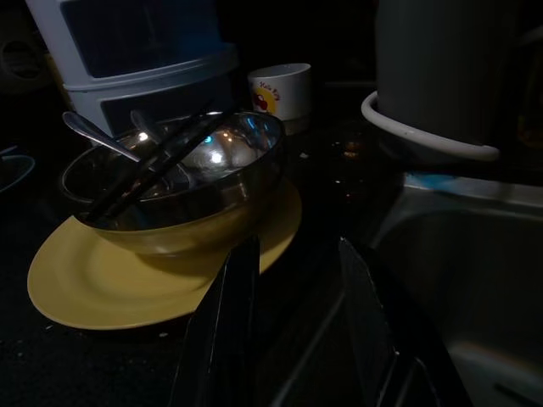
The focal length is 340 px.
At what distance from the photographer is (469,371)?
1.211 ft

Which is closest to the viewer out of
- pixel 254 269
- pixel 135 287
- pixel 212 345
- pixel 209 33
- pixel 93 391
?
pixel 212 345

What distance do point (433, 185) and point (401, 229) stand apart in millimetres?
68

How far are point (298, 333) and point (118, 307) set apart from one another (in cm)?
11.5

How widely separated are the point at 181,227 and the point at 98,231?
5.3 centimetres

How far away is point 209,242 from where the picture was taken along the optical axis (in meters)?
0.229

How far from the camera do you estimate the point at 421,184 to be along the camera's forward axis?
0.353 metres

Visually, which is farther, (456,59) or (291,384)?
(456,59)

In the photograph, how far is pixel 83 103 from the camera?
40.4 centimetres

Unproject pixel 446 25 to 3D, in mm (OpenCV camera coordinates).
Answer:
(137, -134, 266)

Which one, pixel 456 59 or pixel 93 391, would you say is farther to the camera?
pixel 456 59

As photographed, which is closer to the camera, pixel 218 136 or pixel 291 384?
pixel 291 384

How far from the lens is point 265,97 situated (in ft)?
1.421

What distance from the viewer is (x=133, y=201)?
196 mm

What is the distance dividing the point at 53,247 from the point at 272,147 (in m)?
0.200

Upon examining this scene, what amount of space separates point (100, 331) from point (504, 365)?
15.45 inches

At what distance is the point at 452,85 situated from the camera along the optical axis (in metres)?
0.288

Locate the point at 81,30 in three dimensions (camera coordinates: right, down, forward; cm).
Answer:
(-19.8, -17.7, 36.3)

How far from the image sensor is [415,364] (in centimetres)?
6.5

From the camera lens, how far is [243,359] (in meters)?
0.067

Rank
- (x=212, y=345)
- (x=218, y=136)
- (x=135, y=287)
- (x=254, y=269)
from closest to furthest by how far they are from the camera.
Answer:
(x=212, y=345), (x=254, y=269), (x=135, y=287), (x=218, y=136)

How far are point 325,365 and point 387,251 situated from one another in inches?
4.84

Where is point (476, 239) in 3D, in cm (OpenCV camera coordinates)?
(19.3, 3.9, 32.0)
